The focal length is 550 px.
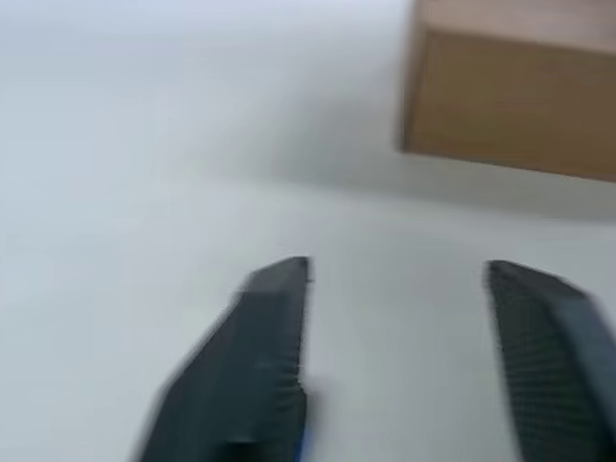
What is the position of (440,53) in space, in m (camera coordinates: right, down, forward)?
(0.049, -0.066, 0.199)

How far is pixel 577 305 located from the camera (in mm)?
71

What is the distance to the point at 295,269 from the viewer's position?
8.9 cm

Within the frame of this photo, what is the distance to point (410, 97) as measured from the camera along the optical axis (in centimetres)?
21.8

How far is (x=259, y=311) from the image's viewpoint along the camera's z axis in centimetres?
7.6

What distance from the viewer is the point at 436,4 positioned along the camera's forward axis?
20.5cm

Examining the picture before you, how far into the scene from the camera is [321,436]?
0.113 metres

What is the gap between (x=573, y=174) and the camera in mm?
221

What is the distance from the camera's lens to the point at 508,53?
0.636 ft

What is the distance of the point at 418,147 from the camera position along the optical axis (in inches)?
9.01

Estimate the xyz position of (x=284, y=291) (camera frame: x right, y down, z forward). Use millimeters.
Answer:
(-3, 9, 80)
